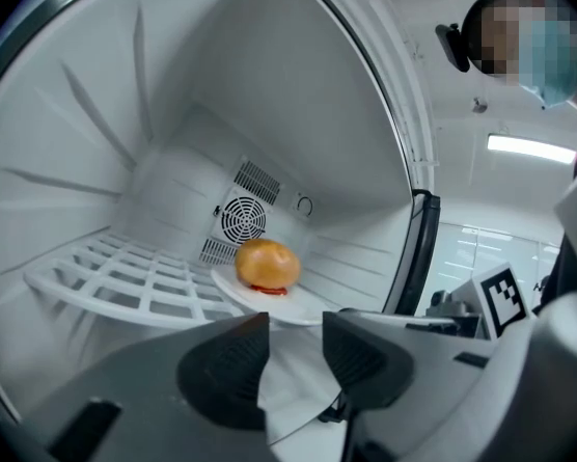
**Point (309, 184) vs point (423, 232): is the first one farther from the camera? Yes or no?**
Yes

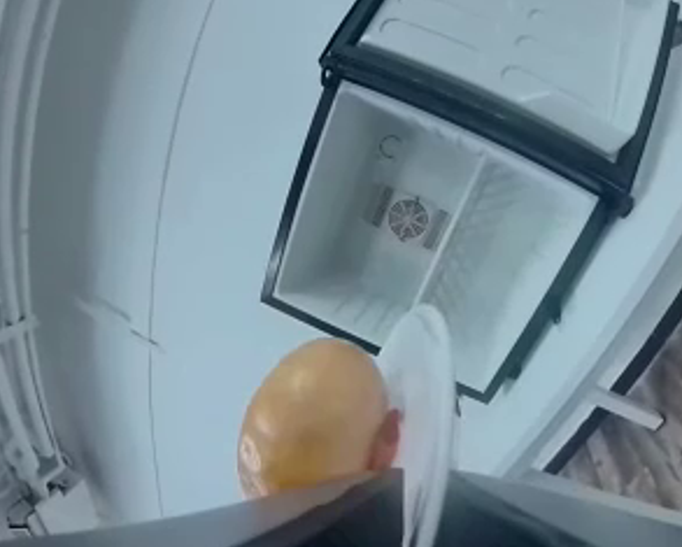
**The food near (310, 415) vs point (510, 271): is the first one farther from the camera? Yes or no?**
No

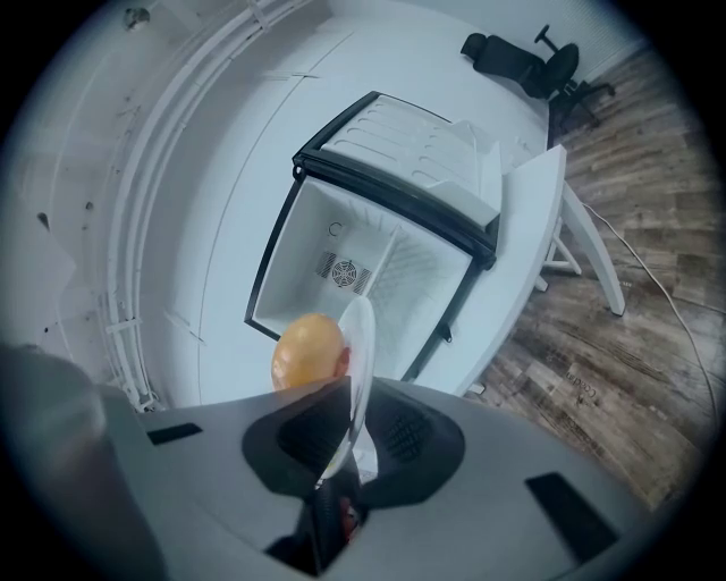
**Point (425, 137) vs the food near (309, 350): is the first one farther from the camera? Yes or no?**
Yes

